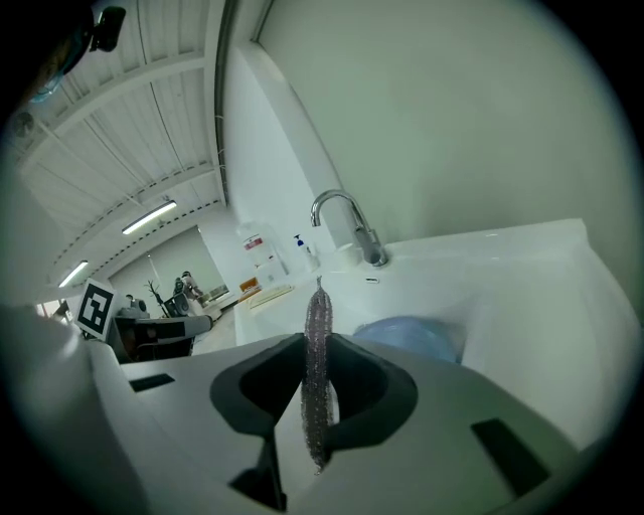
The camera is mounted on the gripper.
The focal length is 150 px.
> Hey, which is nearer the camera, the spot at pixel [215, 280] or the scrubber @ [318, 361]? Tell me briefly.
That would be the scrubber @ [318, 361].
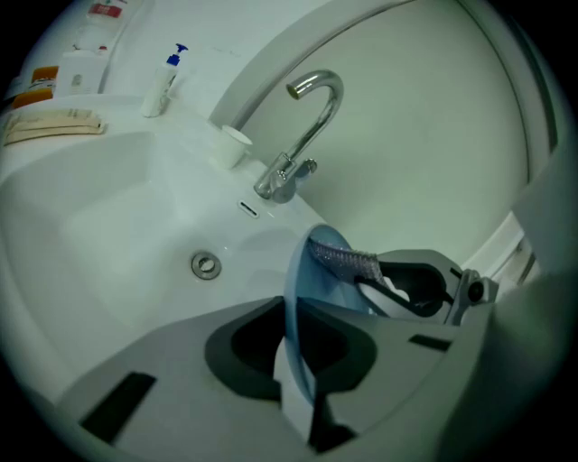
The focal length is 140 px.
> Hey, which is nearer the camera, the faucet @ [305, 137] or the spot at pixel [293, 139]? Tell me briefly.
That would be the faucet @ [305, 137].
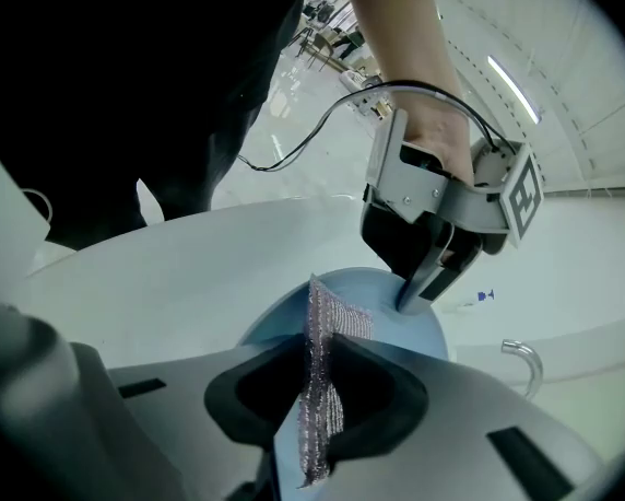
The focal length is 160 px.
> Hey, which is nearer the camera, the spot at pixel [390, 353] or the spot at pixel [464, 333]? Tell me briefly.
That would be the spot at pixel [390, 353].
